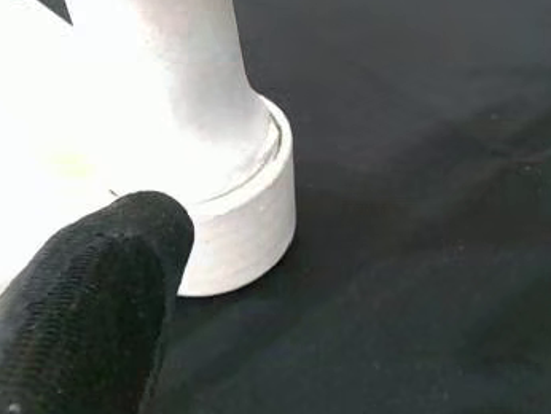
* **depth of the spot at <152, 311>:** 3.5 inches
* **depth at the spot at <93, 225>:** 3.4 inches
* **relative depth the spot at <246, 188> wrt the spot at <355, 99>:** -4.7 inches
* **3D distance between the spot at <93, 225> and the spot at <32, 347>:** 0.8 inches
